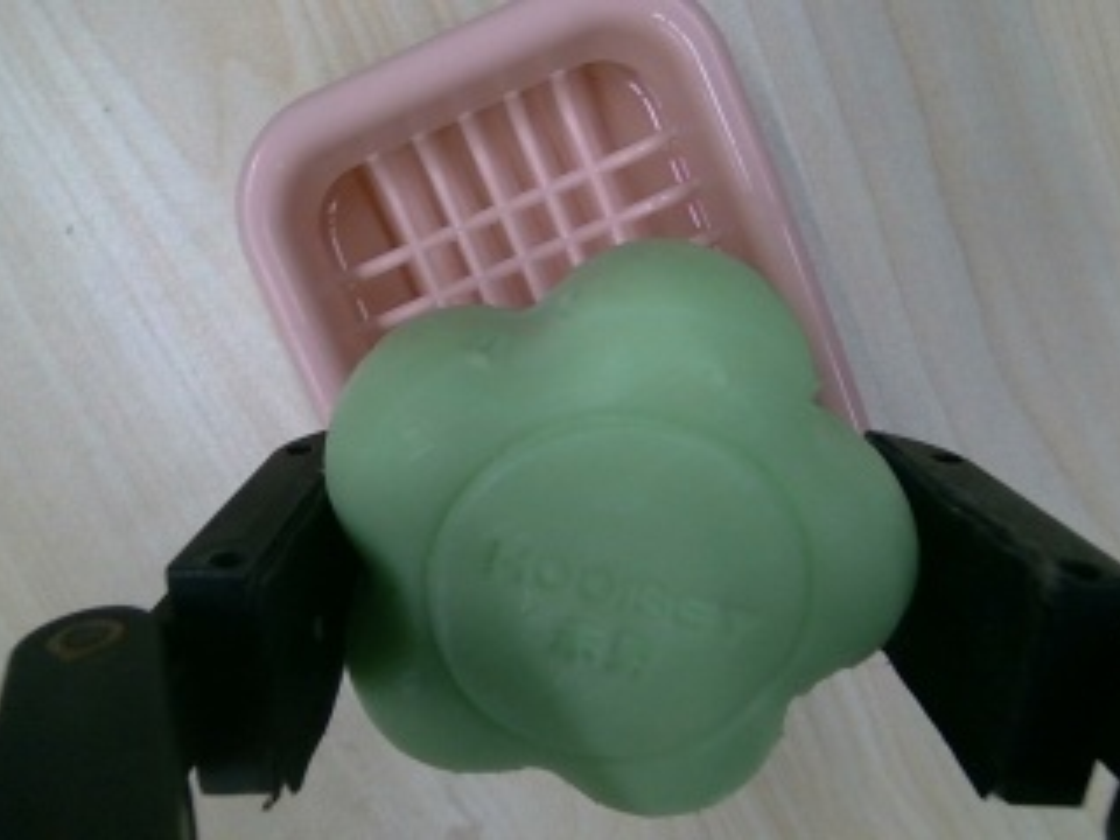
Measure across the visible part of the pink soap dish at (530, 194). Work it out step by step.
Physical size ≈ 8.9 cm
Edges: (243, 211), (789, 215)
Size in the image = √((789 − 243)² + (215 − 211)²) = 546 px
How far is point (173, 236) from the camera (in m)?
0.156
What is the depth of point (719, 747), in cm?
7.5
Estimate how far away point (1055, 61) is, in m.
0.149
